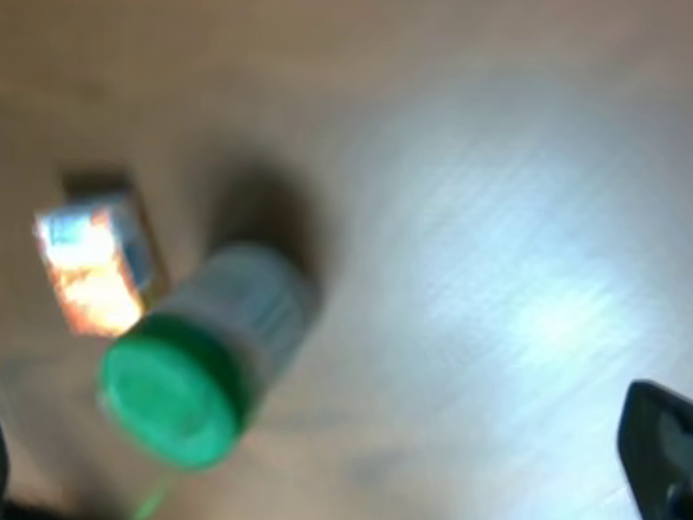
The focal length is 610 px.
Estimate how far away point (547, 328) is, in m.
0.253
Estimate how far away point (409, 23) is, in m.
0.224
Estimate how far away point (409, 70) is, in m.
0.231
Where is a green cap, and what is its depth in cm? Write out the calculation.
Pixel: (172, 383)
Edges: (123, 337), (232, 446)
Apparent size = √((232 - 123)² + (446 - 337)²) = 154 px
True size ≈ 6.4 cm
Distance = focal length · true size / apparent size = 610 · 6.4 / 154 = 25.4 cm
